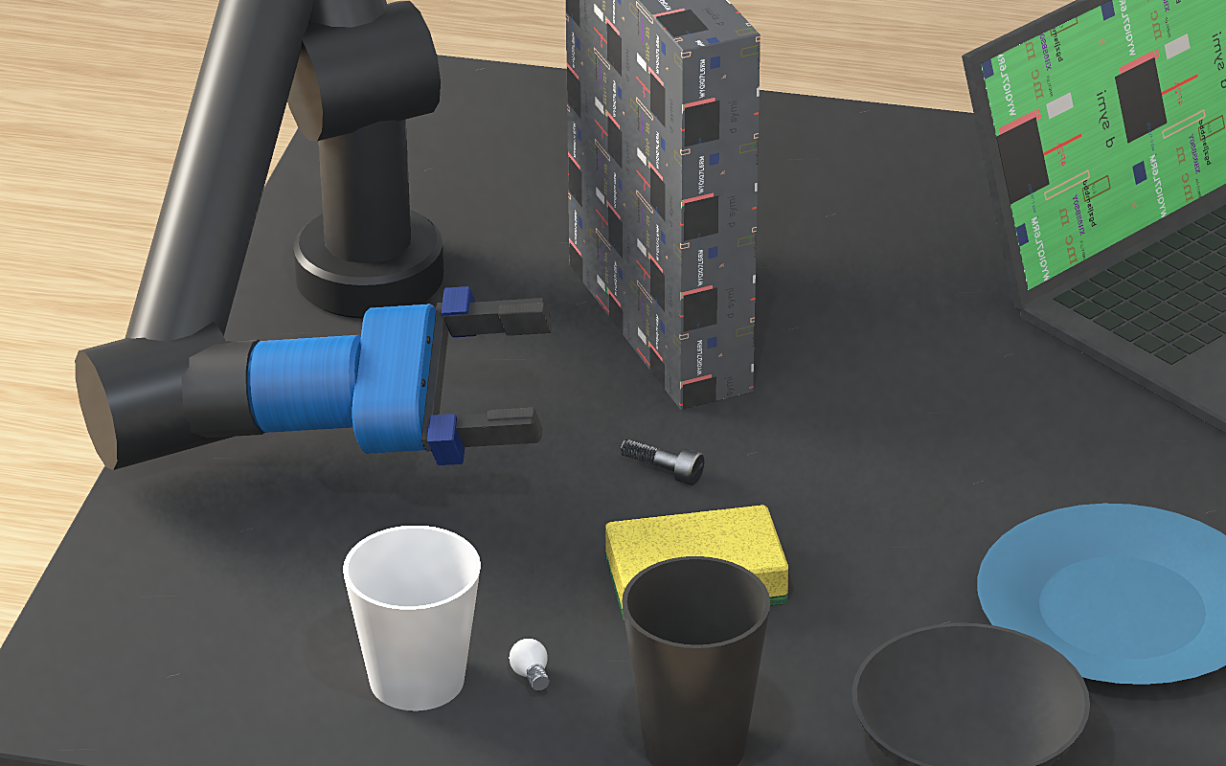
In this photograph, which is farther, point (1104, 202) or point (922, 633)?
point (1104, 202)

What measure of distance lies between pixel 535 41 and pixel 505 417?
2172mm

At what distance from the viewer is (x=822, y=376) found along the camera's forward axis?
2.569 m

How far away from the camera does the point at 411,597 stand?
90.60 inches

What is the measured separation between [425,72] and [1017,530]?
525 millimetres

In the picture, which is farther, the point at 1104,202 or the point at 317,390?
the point at 1104,202

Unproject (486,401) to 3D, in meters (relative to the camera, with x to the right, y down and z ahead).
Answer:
(-0.088, 0.013, 2.546)

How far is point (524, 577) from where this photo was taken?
2.383 meters

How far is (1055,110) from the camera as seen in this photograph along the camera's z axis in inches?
102.91

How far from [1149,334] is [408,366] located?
21.63 inches

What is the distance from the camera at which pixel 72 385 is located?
3.891m

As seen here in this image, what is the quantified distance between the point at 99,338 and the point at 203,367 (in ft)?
5.186

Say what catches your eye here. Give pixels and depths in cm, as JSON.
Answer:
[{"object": "cup", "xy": [414, 612], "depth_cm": 221.5}, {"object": "box", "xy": [668, 183], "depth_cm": 245.5}]

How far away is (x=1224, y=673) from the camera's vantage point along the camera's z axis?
2300 mm

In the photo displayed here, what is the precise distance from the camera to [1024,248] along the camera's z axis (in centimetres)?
261.2

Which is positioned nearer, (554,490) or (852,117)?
(554,490)

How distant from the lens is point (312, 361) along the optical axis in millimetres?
2393

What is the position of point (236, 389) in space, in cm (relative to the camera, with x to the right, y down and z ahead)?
(-24.5, 0.4, 239.9)
